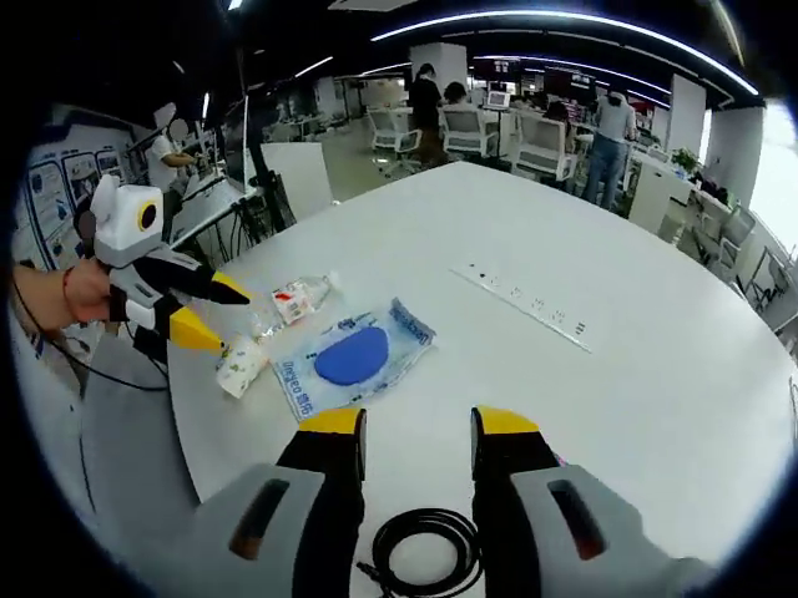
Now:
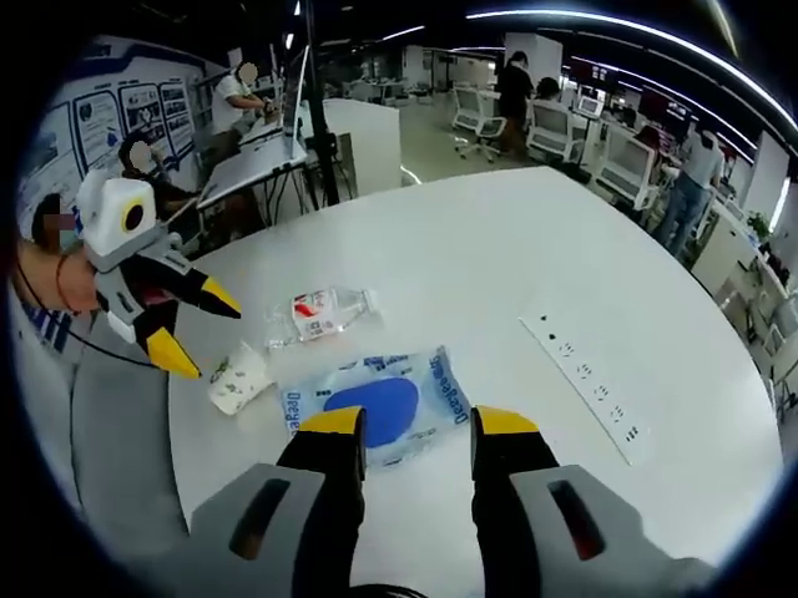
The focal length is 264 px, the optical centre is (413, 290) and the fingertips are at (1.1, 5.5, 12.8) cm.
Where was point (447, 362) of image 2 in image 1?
[402, 306]
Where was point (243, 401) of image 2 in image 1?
[246, 381]
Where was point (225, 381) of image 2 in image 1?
[228, 364]
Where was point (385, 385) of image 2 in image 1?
[359, 336]
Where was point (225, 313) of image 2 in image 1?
[234, 301]
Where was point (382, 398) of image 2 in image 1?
[359, 346]
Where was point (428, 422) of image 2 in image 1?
[399, 351]
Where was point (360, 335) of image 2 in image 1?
[331, 310]
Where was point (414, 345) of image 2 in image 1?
[374, 303]
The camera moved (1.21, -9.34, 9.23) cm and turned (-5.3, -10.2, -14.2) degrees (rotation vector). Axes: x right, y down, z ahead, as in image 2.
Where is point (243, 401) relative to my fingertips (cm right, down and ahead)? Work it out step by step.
Match in image 1: (246, 381)
Lens distortion: too large to triangulate
Depth ≈ 24.8 cm
Right of the camera ≈ -20.4 cm
Down from the camera ≈ 13.5 cm
From the fingertips = (right, down, depth) − fingertips = (-20.4, 13.5, 24.8) − (1.1, 5.5, 12.8) = (-21.5, 8.0, 12.0) cm
Between the fingers? no
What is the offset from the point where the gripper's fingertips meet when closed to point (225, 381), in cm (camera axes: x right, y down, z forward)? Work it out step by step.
Match in image 1: (228, 364)
Lens distortion: too large to triangulate
Depth ≈ 23.7 cm
Right of the camera ≈ -22.1 cm
Down from the camera ≈ 10.8 cm
From the fingertips = (right, down, depth) − fingertips = (-22.1, 10.8, 23.7) − (1.1, 5.5, 12.8) = (-23.2, 5.3, 10.9) cm
Between the fingers? no
